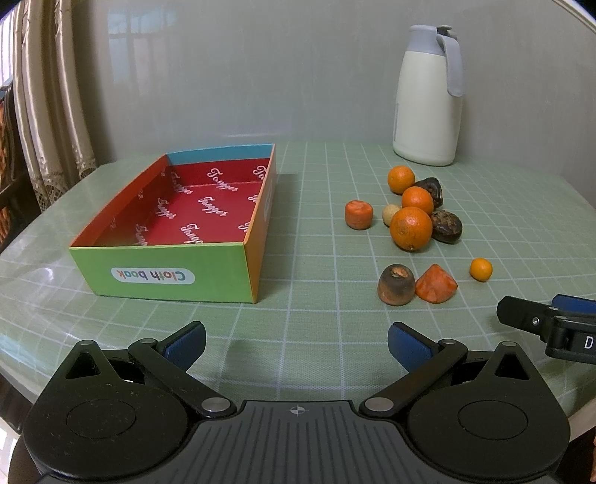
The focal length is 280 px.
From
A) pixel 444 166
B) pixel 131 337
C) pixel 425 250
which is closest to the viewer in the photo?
pixel 131 337

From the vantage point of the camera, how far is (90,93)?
19.42 inches

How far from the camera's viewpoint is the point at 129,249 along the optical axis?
6.84 inches

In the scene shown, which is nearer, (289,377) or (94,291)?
(289,377)

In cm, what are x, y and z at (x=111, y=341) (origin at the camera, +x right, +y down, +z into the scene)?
(-14.4, 6.5, 17.3)

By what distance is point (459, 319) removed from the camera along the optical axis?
0.619 ft

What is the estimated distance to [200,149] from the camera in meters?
0.360

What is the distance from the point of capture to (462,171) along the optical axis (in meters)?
0.443

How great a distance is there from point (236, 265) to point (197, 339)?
0.236 ft

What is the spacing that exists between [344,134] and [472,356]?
0.565m

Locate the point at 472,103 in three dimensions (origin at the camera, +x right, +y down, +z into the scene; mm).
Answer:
(395, -349, 463)

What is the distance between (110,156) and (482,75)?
974mm

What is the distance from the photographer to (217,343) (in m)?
0.181

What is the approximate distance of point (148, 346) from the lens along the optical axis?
87mm

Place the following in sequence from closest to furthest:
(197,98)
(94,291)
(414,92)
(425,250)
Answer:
(94,291), (425,250), (414,92), (197,98)

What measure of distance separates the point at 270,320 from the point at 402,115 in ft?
1.434

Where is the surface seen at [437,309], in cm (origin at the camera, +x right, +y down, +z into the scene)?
(11.2, 4.2, 20.0)

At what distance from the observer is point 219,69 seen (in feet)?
1.583

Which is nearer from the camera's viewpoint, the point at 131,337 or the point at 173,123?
the point at 131,337

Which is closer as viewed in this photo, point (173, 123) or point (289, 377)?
point (289, 377)

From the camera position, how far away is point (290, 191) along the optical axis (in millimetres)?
370

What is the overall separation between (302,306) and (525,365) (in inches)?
6.43

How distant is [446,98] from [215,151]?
38.7 cm
